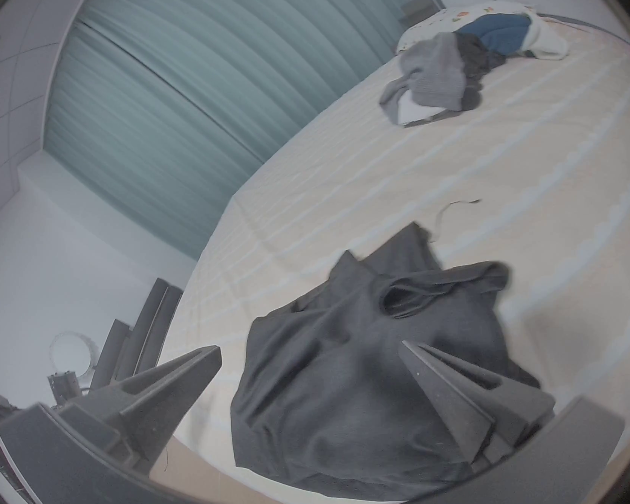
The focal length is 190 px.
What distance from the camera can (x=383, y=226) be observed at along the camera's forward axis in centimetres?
24.4

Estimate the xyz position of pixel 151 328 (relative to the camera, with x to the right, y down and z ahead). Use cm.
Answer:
(-168.4, 80.0, 155.7)

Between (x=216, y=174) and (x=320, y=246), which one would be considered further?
(x=216, y=174)

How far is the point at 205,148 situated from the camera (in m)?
1.36

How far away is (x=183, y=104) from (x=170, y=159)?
1.679 feet

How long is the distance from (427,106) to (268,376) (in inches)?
18.32

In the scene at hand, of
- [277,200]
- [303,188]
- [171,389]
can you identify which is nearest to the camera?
[171,389]

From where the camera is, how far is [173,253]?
208.7 centimetres

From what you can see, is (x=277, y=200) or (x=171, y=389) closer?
(x=171, y=389)

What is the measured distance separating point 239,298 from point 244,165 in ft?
4.76

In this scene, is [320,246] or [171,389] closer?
[171,389]

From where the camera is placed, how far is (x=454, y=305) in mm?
130

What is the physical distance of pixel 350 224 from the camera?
29.1 cm

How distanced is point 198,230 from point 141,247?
75.1 cm

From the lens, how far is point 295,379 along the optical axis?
18.3cm

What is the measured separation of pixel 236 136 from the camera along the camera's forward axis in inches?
52.45

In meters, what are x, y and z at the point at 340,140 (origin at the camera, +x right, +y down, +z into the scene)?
(0.075, -0.322, 0.520)

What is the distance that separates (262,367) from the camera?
214 mm

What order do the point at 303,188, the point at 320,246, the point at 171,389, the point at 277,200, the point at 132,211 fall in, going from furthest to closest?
the point at 132,211, the point at 277,200, the point at 303,188, the point at 320,246, the point at 171,389

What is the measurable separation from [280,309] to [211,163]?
1681mm

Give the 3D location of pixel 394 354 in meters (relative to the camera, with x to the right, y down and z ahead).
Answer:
(0.064, 0.081, 0.140)

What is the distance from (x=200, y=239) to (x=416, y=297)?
7.882ft

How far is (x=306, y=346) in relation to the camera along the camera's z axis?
0.18 m
